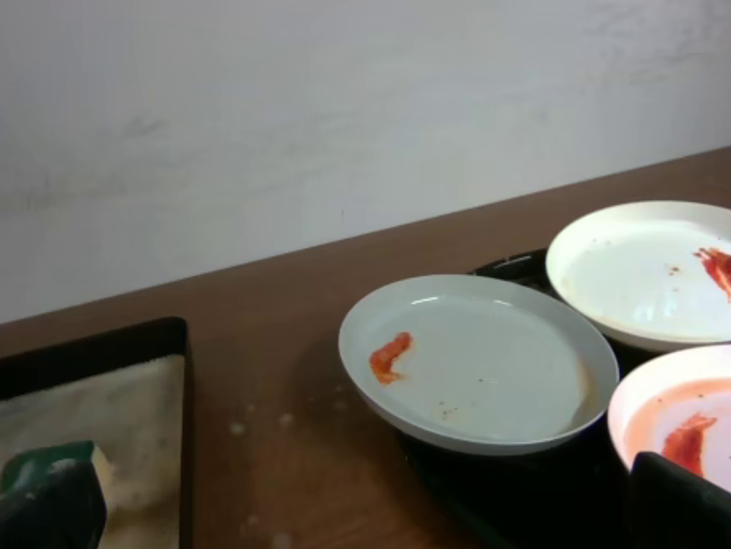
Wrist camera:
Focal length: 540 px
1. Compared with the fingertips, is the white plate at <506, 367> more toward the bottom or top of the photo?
top
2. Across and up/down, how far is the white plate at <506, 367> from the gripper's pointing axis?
right by 9.8 cm and down by 13.7 cm
